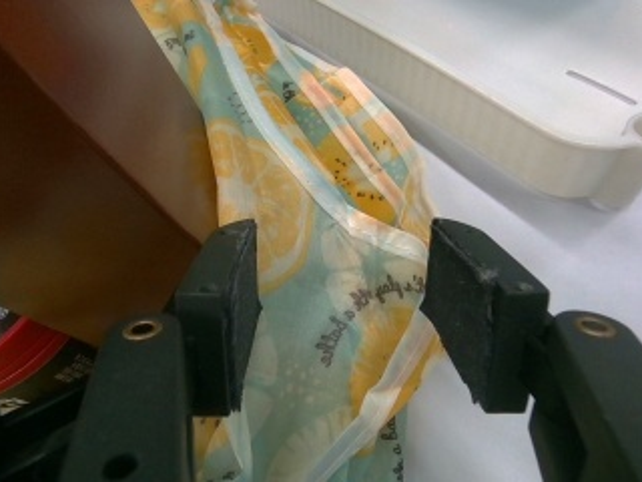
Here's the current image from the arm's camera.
- straight-line distance the bag near (x=346, y=292) to the spot at (x=586, y=282) (inches): 3.8
- real distance the spot at (x=440, y=458) to the spot at (x=382, y=129) (inches): 4.9
- the spot at (x=440, y=458) camera distance (inches): 5.5
- the spot at (x=267, y=406)/the spot at (x=382, y=129) farther from lens: spot at (x=382, y=129)
- estimated 3D distance, the spot at (x=93, y=207) to the spot at (x=267, y=406) (inches): 2.7
- the spot at (x=452, y=137) ↔ the spot at (x=548, y=366) distance (inches): 6.3
- sensor-to-bag near (x=346, y=292) distance (inches): 5.2
